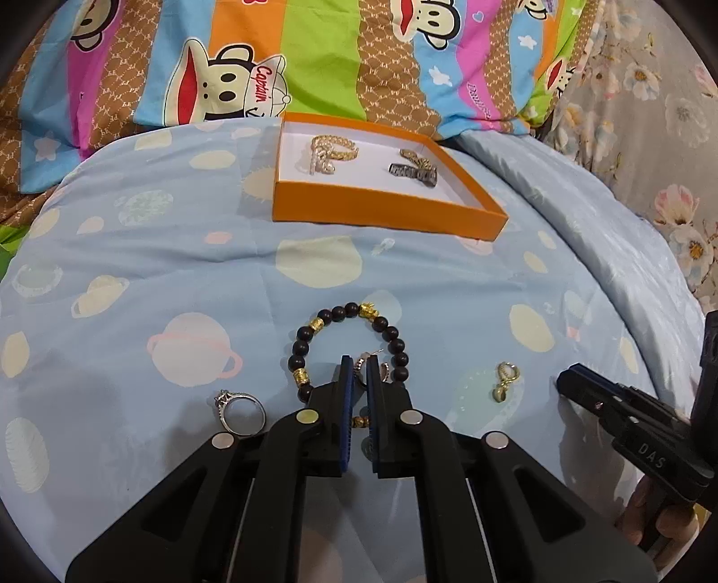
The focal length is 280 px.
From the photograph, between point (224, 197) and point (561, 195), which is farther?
point (561, 195)

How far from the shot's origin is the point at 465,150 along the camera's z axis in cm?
47.2

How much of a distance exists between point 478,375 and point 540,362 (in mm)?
63

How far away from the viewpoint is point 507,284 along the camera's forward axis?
8.11 inches

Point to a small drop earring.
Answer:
(362, 359)

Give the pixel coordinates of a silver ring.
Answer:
[223,400]

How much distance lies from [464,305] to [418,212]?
7.8 centimetres

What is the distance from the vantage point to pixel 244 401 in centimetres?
10.7

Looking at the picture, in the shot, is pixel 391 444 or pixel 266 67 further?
pixel 266 67

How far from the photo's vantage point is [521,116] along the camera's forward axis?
28.17 inches

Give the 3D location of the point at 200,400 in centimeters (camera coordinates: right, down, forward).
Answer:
(-7.0, 4.8, 10.1)

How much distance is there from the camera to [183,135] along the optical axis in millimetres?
248

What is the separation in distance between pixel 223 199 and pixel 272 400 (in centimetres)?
15.8

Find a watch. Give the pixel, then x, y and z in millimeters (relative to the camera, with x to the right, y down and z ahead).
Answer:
(412, 173), at (61, -135, 291)

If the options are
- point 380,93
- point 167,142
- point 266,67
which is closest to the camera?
point 167,142

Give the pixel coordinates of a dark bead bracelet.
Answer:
(317, 322)

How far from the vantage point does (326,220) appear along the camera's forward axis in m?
0.192

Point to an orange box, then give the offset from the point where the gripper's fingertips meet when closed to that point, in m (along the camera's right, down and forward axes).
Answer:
(381, 211), offset (0.017, -0.093, 0.064)

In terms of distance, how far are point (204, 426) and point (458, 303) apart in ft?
0.536

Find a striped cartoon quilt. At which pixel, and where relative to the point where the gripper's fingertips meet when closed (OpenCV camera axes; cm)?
(315, 57), offset (-7.5, -43.7, 21.3)

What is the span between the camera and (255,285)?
14.6cm

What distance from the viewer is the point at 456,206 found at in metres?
0.203

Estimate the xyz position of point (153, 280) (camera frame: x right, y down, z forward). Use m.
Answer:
(-0.120, -0.006, 0.129)
